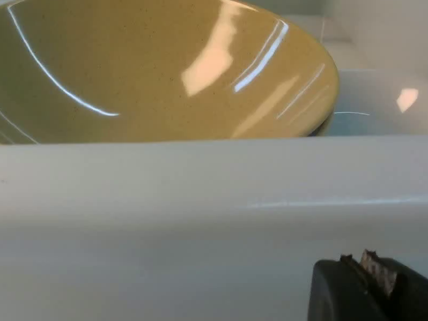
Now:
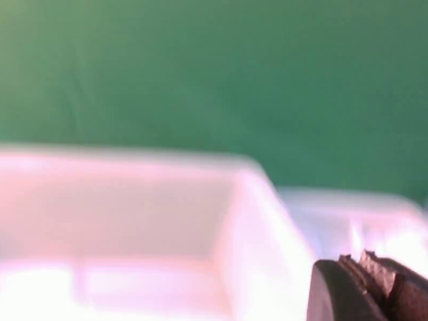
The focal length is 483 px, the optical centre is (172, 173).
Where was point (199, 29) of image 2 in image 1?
out of view
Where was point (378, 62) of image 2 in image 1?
out of view
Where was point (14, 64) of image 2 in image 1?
out of view
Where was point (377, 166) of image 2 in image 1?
out of view
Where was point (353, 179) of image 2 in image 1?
out of view
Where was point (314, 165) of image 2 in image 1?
out of view
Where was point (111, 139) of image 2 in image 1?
out of view
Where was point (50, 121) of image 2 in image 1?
out of view
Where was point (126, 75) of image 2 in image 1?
out of view
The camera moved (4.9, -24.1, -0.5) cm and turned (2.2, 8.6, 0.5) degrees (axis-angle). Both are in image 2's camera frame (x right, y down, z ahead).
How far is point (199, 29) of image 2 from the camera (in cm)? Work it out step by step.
In image 1: out of view, so can't triangulate
Depth ≈ 49.3 cm
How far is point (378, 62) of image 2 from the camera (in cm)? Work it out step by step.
In image 1: out of view, so can't triangulate
Depth ≈ 51.6 cm
